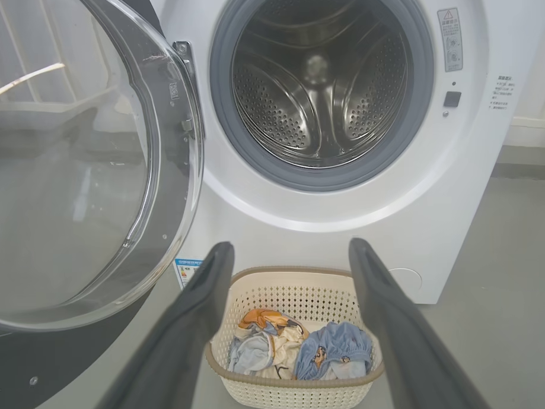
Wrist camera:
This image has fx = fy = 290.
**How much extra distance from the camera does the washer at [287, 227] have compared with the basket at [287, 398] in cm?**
12.0

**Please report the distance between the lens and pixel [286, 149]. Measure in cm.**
51.1

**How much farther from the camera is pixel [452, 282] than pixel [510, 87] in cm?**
33.2

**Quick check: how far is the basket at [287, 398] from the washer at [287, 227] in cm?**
26.6

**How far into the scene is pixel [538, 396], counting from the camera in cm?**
46.9

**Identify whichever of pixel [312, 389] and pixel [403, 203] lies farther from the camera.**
pixel [403, 203]

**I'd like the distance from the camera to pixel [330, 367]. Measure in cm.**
47.6

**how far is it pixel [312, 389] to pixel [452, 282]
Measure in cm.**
50.2

